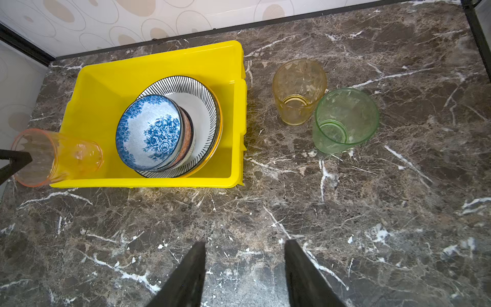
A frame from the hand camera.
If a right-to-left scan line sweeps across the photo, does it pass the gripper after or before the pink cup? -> Before
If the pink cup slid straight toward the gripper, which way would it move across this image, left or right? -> Right
